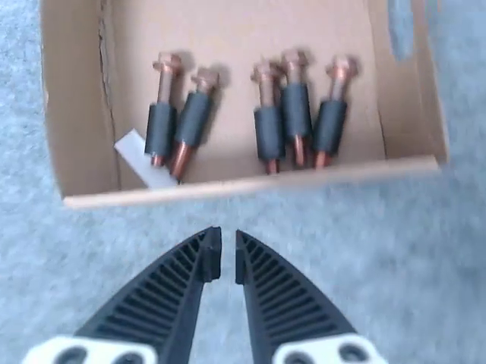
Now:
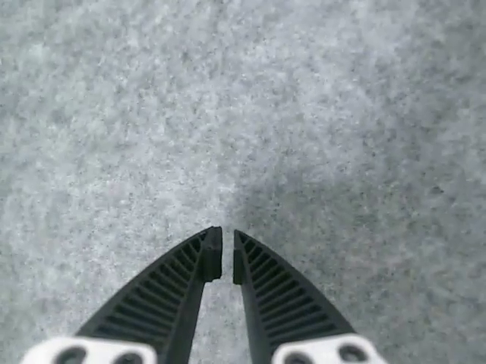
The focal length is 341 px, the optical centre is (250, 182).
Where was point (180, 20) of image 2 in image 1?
hidden
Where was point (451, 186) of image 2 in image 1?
out of view
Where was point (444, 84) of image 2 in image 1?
out of view
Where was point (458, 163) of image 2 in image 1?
out of view
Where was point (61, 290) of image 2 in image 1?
out of view
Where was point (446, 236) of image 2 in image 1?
out of view
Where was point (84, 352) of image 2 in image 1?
on the gripper
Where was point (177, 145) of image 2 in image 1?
out of view
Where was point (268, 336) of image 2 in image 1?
on the gripper
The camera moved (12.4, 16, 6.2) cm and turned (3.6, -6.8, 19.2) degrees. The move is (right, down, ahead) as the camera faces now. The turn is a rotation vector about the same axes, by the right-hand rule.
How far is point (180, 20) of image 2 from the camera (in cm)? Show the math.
Match in image 1: hidden, so can't triangulate
Depth ≈ 15.0 cm
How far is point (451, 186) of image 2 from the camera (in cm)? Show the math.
Match in image 1: out of view, so can't triangulate
Depth ≈ 12.5 cm
